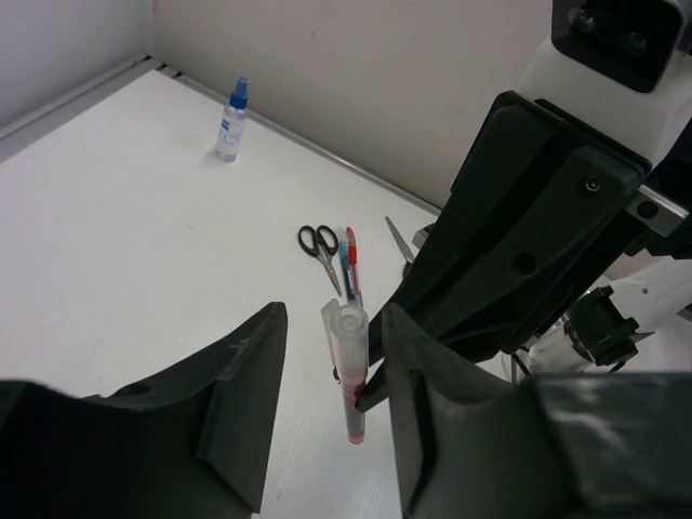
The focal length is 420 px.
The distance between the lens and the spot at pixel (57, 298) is 16 inches.
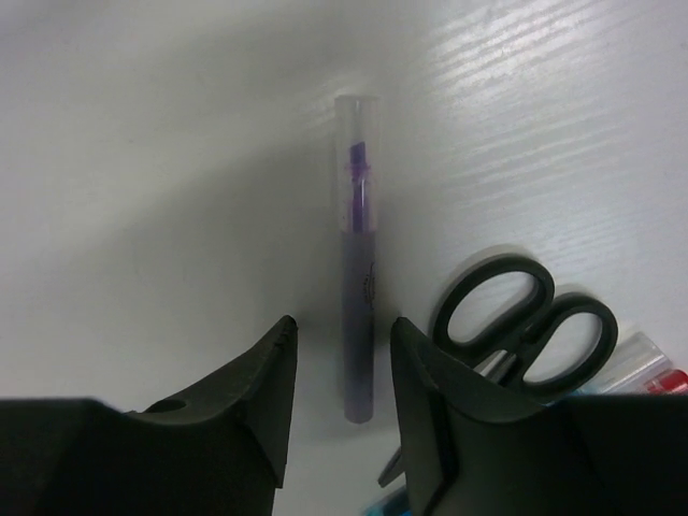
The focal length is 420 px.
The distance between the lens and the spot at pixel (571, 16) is 4 inches.
